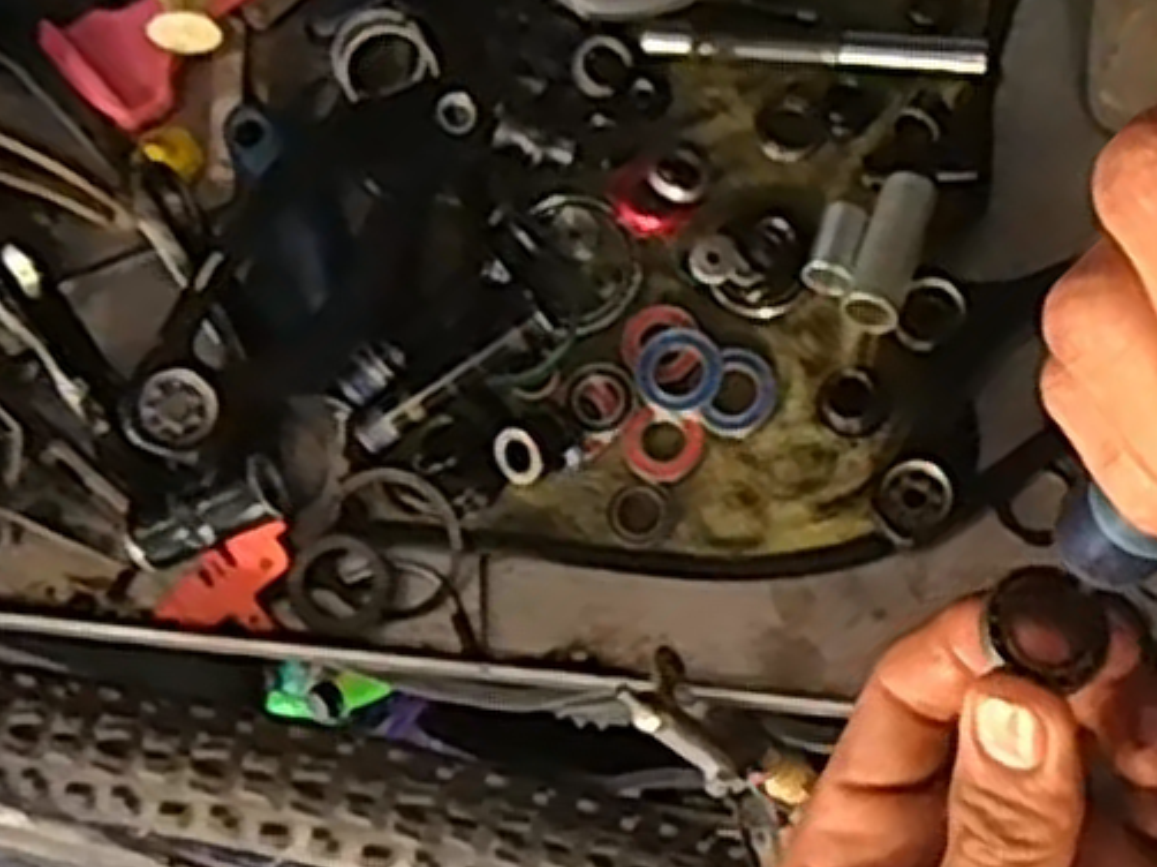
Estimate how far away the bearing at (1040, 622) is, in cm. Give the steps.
Edges: (984, 626), (1113, 627)
Actual span ≈ 2.3 cm
Span in the image = √((1113 - 984)² + (627 - 626)²) = 129 px
Focal length ≈ 1590 px
Depth = focal length × actual span / span in the image = 1590 × 2.3 / 129 = 28.3 cm
